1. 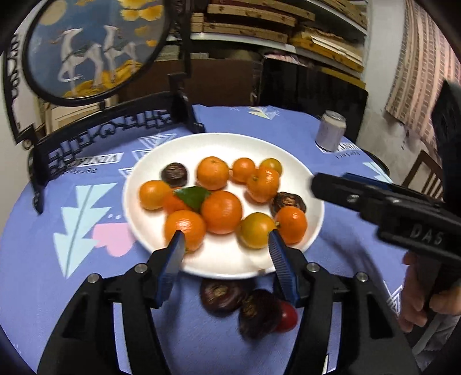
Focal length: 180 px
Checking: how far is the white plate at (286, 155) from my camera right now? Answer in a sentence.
The distance between the lens and the white plate at (286, 155) is 28.0 centimeters.
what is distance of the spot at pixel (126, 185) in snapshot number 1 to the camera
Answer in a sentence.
The distance between the lens and the spot at pixel (126, 185) in snapshot number 1 is 18.9 centimeters.
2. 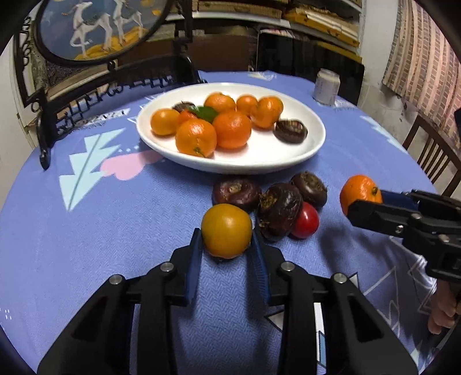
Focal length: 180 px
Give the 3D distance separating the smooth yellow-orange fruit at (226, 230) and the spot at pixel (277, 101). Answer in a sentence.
The direct distance between the smooth yellow-orange fruit at (226, 230) and the spot at pixel (277, 101) works out to 19.8 centimeters.
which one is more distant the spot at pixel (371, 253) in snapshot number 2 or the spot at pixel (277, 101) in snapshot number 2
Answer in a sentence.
In terms of distance to the camera, between the spot at pixel (371, 253) in snapshot number 2 and the spot at pixel (277, 101) in snapshot number 2 the larger belongs to the spot at pixel (277, 101) in snapshot number 2.
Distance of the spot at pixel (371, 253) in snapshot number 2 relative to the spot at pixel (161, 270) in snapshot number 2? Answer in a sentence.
Going straight from the spot at pixel (161, 270) in snapshot number 2 to the spot at pixel (371, 253) in snapshot number 2 covers 18.4 centimeters.
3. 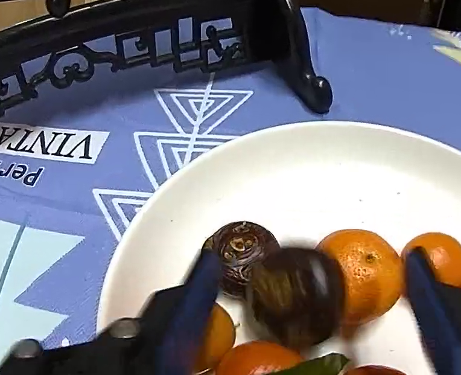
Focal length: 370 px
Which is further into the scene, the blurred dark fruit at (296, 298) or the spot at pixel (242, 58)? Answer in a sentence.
Of the blurred dark fruit at (296, 298) and the spot at pixel (242, 58), the camera is farther from the spot at pixel (242, 58).
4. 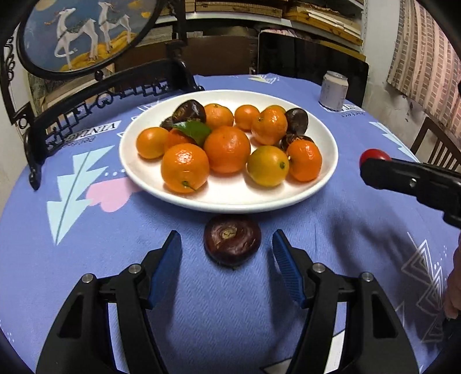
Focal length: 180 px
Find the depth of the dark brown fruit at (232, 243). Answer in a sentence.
The distance from the camera to the dark brown fruit at (232, 243) is 11.4 centimeters.
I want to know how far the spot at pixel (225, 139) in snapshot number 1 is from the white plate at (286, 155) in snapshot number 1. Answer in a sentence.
In the real scene, the spot at pixel (225, 139) in snapshot number 1 and the white plate at (286, 155) in snapshot number 1 are separated by 11.2 centimeters, point to point.
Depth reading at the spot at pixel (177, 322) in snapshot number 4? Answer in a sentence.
The estimated depth of the spot at pixel (177, 322) in snapshot number 4 from the camera is 9.1 centimeters.
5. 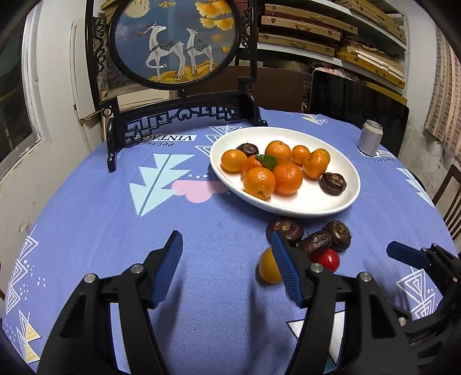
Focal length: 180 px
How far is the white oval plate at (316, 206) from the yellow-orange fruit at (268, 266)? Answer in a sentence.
distance from the white oval plate at (316, 206) to the yellow-orange fruit at (268, 266) is roughly 12.8 centimeters
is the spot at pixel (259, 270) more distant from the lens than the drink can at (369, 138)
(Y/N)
N
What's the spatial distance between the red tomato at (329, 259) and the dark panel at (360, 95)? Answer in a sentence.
The 3D distance between the red tomato at (329, 259) and the dark panel at (360, 95) comes to 121.7 centimeters.
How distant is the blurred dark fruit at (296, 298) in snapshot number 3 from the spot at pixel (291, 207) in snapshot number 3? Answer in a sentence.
The distance of the spot at pixel (291, 207) in snapshot number 3 from the blurred dark fruit at (296, 298) in snapshot number 3 is about 9.1 centimeters.
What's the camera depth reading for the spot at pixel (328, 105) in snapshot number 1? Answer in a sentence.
Judging by eye, the spot at pixel (328, 105) in snapshot number 1 is 99.8 centimeters from the camera.
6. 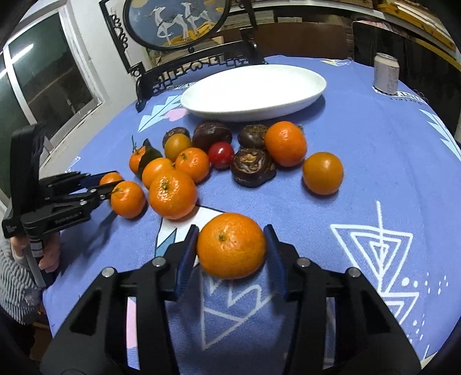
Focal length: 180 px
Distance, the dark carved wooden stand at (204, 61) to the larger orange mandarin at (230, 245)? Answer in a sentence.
The distance separating the dark carved wooden stand at (204, 61) and the larger orange mandarin at (230, 245) is roughly 51.6 centimeters.
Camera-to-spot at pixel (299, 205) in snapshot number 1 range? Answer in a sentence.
From the lens, the spot at pixel (299, 205) in snapshot number 1 is about 20.0 centimeters away.
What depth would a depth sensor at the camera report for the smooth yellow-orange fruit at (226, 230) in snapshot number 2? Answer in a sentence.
Seen from the camera, the smooth yellow-orange fruit at (226, 230) in snapshot number 2 lies at a depth of 10.4 centimeters.
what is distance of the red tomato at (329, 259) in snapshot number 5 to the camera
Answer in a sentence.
From the lens, the red tomato at (329, 259) in snapshot number 5 is about 14.8 centimeters away.
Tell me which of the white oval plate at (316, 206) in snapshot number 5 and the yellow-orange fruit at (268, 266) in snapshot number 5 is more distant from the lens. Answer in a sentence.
Of the white oval plate at (316, 206) in snapshot number 5 and the yellow-orange fruit at (268, 266) in snapshot number 5, the one with the larger depth is the white oval plate.
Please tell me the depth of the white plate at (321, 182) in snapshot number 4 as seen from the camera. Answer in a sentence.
Judging by eye, the white plate at (321, 182) in snapshot number 4 is 12.9 centimeters from the camera.
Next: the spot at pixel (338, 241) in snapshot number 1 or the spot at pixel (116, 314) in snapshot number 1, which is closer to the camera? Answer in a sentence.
The nearer to the camera, of the spot at pixel (338, 241) in snapshot number 1 and the spot at pixel (116, 314) in snapshot number 1, is the spot at pixel (116, 314) in snapshot number 1.
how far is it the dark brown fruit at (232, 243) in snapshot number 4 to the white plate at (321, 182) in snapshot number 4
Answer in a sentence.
The direct distance between the dark brown fruit at (232, 243) in snapshot number 4 and the white plate at (321, 182) in snapshot number 4 works out to 8.4 centimeters.
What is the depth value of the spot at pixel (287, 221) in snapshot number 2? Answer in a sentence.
In camera coordinates, the spot at pixel (287, 221) in snapshot number 2 has a depth of 11.7 centimeters.
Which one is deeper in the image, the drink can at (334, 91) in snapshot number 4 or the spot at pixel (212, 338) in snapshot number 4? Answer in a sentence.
Given the spot at pixel (212, 338) in snapshot number 4 and the drink can at (334, 91) in snapshot number 4, the farther one from the lens is the drink can at (334, 91) in snapshot number 4.
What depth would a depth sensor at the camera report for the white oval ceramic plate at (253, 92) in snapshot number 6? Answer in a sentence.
The white oval ceramic plate at (253, 92) in snapshot number 6 appears at a camera distance of 29.9 centimeters.
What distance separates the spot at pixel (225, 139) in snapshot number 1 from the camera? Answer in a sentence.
The range from the camera to the spot at pixel (225, 139) in snapshot number 1 is 31.0 centimeters.
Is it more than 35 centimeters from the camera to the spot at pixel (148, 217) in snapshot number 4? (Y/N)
N
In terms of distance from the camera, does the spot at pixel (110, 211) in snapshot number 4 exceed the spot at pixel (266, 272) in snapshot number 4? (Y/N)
Y
